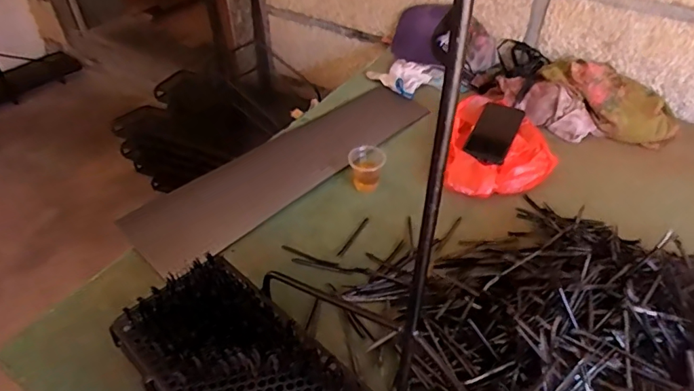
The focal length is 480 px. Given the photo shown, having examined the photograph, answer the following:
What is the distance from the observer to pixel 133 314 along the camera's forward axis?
55.2cm

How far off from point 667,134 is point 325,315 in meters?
0.737

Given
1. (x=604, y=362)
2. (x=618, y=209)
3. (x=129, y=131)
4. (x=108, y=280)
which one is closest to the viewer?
(x=604, y=362)

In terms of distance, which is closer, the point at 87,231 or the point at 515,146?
the point at 515,146

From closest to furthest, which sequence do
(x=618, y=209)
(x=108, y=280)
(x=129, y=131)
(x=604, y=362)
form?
1. (x=604, y=362)
2. (x=108, y=280)
3. (x=618, y=209)
4. (x=129, y=131)

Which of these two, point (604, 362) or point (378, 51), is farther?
point (378, 51)

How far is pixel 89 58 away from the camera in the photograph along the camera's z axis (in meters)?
1.935

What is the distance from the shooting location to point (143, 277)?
687 millimetres

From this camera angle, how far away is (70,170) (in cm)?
157.3

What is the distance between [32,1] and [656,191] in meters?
2.120

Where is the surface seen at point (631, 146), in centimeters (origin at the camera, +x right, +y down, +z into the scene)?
(54.7, -9.3, 89.2)

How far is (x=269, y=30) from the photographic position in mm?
1435

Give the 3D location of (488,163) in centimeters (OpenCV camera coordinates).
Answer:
(24.7, -5.6, 82.8)

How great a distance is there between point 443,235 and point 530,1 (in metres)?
0.599

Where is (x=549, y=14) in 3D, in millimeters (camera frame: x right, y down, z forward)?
(442, -394, 1011)

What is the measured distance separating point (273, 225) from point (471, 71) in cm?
60.3

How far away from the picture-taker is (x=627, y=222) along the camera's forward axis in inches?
30.55

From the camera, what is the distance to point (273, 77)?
153.5 cm

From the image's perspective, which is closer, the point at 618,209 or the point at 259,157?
the point at 618,209

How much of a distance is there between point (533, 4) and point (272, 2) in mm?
741

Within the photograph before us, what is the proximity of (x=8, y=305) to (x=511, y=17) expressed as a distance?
58.41 inches

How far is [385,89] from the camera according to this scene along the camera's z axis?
1.056m

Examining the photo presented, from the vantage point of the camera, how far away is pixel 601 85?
925 millimetres
